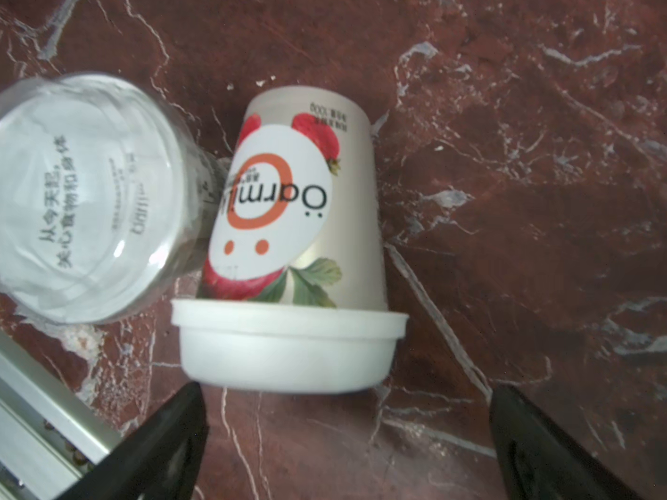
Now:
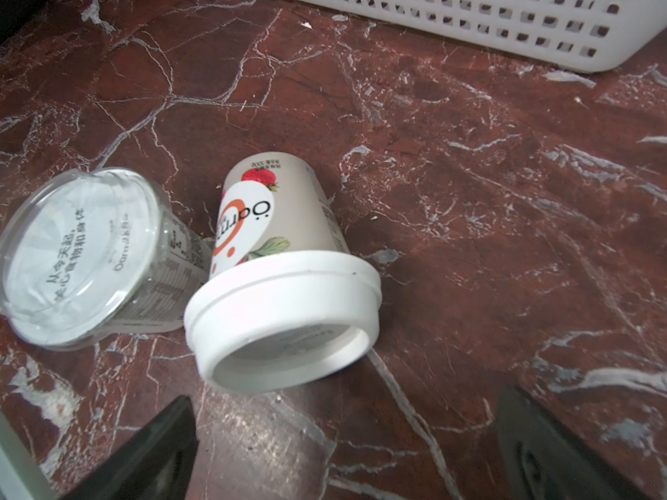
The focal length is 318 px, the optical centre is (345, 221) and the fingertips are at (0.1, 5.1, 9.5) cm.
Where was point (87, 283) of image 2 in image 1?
[101, 249]
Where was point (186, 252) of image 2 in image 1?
[213, 193]
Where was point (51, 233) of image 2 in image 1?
[26, 169]
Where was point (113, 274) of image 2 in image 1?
[134, 237]
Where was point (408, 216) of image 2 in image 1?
[482, 150]
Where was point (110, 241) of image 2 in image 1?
[118, 190]
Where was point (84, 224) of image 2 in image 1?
[71, 160]
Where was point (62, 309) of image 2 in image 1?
[75, 280]
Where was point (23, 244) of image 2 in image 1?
out of view
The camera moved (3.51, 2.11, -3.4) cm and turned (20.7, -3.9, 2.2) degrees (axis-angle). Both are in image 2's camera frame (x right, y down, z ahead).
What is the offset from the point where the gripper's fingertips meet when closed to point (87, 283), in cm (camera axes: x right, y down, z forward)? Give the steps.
Match in image 1: (101, 249)
Lens distortion: small
With the camera's turn undone = (101, 249) rotated by (-20.7, 3.9, -2.2) degrees = (114, 379)
Parallax in y = 379 - 283 = 96 px
Pixels from centre = 379 - 221 = 158 px
Depth = (focal length · move down - pixels from centre · move ahead) / parallax = (318 · 2.11 - 158 · (-3.4)) / 96 = (670.98 - (-537.2)) / 96 = 1208.18 / 96 = 12.6 cm
Right of the camera ≈ -10.2 cm
Down from the camera ≈ 2.3 cm
Offset = (right, down, depth) - fingertips = (-10.2, 2.3, 12.6) - (0.1, 5.1, 9.5) = (-10.3, -2.8, 3.1) cm
Between the fingers? no
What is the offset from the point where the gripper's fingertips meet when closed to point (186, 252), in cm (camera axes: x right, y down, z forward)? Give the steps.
Match in image 1: (213, 193)
Lens distortion: small
With the camera's turn undone = (213, 193) rotated by (-20.7, 3.9, -2.2) degrees = (235, 314)
Parallax in y = 314 - 252 = 62 px
Pixels from centre = 314 - 221 = 93 px
Depth = (focal length · move down - pixels from centre · move ahead) / parallax = (318 · 2.11 - 93 · (-3.4)) / 62 = (670.98 - (-316.2)) / 62 = 987.18 / 62 = 15.9 cm
Right of the camera = (x - centre x) · depth / focal length = (186 - 345) · 15.9 / 318 = -7.9 cm
Down from the camera = (y - centre y) · depth / focal length = (252 - 221) · 15.9 / 318 = 1.6 cm
Offset = (right, down, depth) - fingertips = (-7.9, 1.6, 15.9) - (0.1, 5.1, 9.5) = (-8.0, -3.5, 6.4) cm
Between the fingers? no
